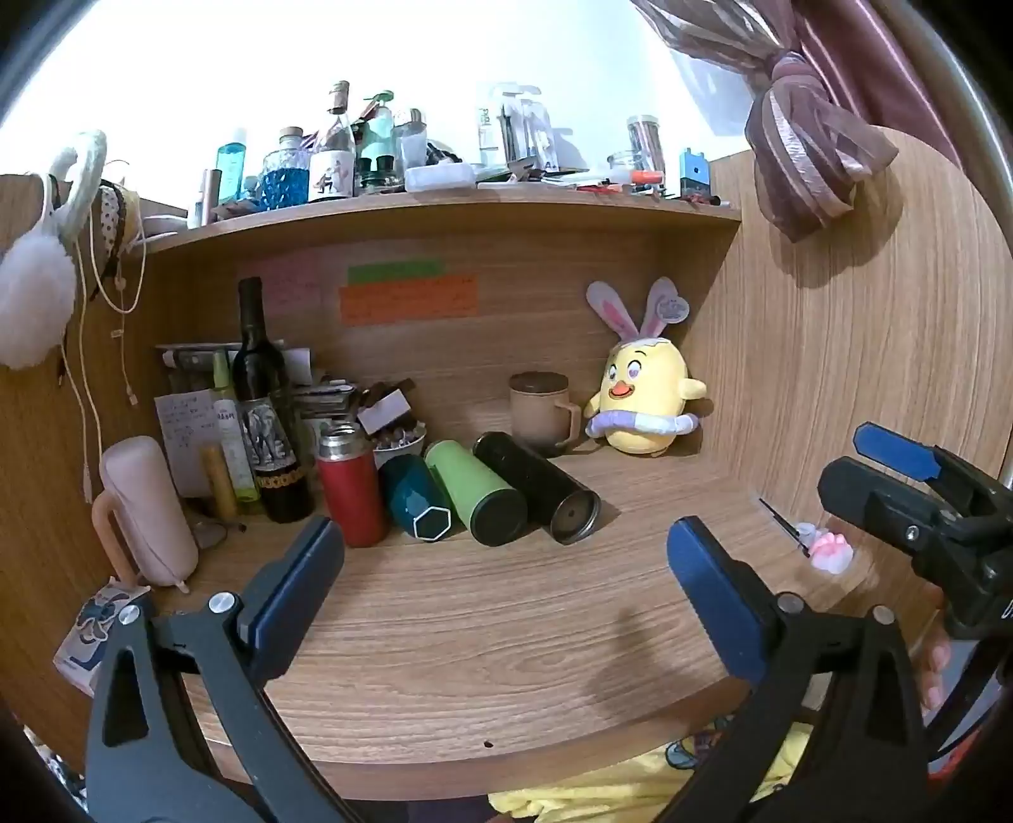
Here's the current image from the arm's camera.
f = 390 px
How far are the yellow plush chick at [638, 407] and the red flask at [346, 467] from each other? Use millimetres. 388 mm
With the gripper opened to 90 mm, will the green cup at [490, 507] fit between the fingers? Yes
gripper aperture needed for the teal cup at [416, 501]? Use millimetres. 61 mm
